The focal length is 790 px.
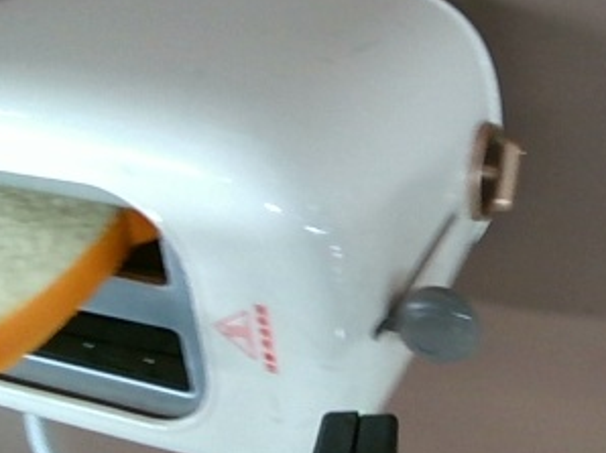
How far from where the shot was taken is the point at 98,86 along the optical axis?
236mm

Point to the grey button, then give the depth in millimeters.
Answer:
(436, 324), 224 millimeters

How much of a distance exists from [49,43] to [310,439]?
155 mm

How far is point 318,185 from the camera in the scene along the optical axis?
0.212 meters

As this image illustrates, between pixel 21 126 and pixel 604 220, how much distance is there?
9.29 inches

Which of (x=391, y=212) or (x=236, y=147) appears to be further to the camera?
(x=391, y=212)

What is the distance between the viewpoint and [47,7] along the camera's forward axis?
316 millimetres

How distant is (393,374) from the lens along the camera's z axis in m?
0.249

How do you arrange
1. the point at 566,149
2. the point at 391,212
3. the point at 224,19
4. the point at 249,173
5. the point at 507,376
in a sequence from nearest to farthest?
the point at 249,173
the point at 391,212
the point at 224,19
the point at 566,149
the point at 507,376

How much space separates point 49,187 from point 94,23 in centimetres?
7.6

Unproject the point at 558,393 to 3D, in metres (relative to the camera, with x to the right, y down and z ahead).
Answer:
(0.131, 0.086, 0.394)

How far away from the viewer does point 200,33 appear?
0.878 feet

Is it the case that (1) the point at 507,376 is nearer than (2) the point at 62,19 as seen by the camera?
No

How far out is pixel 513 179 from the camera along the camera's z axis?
0.300m

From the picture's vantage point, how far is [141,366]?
28.2cm

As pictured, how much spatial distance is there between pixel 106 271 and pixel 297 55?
0.089 meters

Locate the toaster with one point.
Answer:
(224, 141)

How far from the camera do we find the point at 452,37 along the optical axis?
29.0 cm

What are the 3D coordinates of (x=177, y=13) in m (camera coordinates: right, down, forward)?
(-0.045, -0.078, 0.290)
